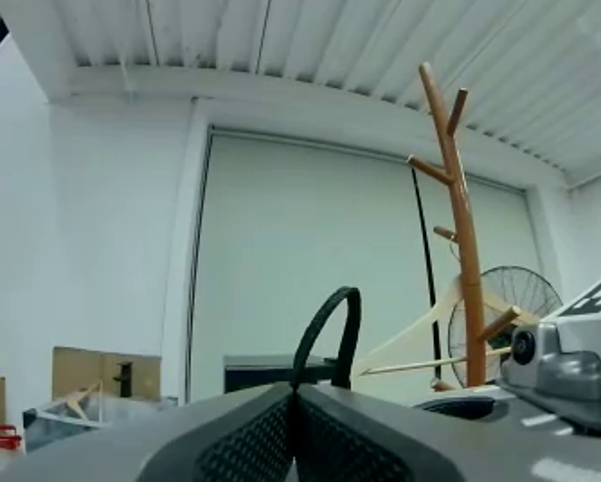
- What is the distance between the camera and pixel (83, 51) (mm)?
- Around 1378 millimetres.
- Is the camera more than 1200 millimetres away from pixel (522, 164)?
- yes
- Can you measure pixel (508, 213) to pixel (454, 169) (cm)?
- Best guess: 283.5 centimetres.
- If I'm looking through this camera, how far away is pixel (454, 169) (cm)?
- Approximately 46.5 centimetres.
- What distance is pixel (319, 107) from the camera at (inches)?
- It's roughly 74.1 inches from the lens.
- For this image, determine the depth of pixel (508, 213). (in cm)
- 252.6 centimetres.
